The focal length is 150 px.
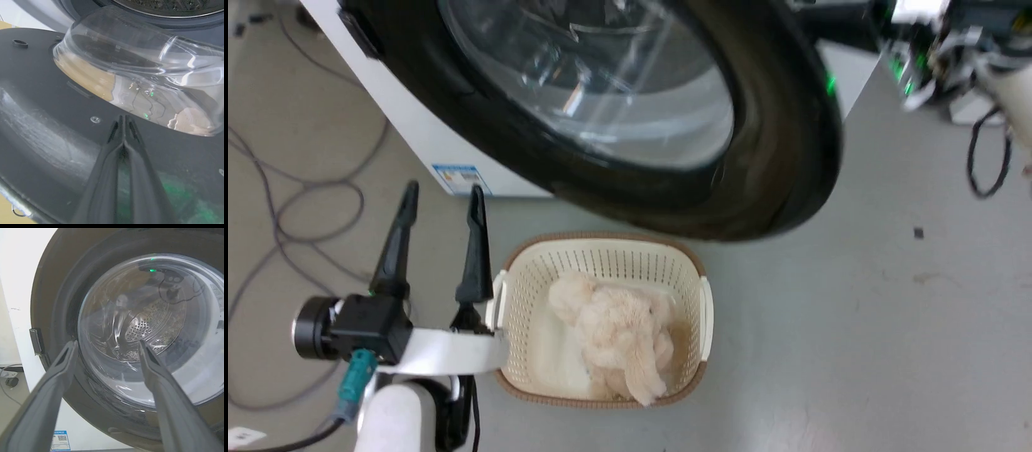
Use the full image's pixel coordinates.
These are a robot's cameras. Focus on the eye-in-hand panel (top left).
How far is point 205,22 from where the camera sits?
1.041 feet

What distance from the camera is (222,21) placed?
276mm

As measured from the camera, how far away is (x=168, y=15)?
386mm

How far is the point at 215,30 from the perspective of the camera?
0.288 m

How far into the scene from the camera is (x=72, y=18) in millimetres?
304

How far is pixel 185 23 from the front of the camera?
1.171 feet

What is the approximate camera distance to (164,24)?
0.385 metres
